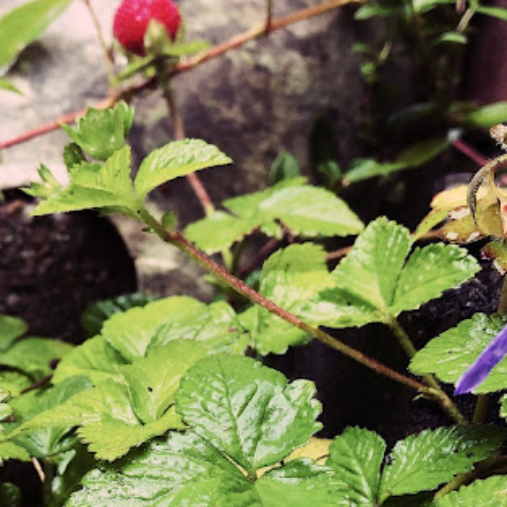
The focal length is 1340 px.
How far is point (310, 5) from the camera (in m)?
0.327
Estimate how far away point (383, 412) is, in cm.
25.3
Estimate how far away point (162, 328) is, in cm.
24.4
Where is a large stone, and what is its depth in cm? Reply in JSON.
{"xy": [73, 65], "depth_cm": 32.2}
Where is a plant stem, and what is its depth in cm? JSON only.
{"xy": [276, 306], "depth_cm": 21.5}
